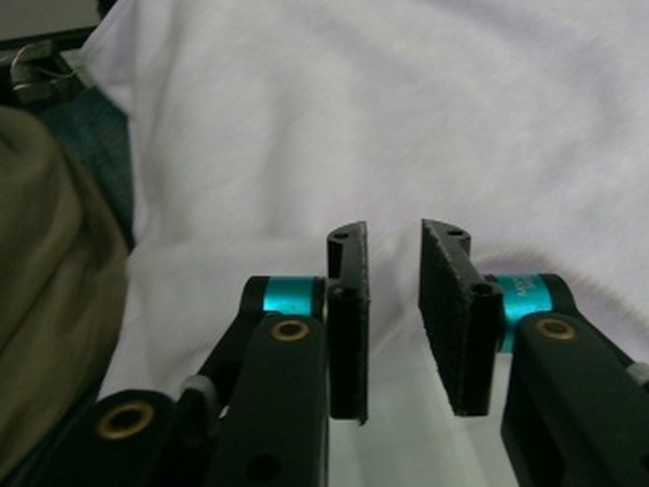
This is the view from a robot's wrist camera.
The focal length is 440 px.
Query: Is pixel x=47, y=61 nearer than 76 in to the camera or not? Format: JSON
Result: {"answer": true}
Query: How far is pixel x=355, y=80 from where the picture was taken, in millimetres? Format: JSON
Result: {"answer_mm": 207}
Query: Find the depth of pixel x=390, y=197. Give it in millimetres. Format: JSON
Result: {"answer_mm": 169}
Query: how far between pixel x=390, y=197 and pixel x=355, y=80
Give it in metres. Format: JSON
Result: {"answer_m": 0.071}
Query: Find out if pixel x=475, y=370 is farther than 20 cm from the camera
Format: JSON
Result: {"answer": false}
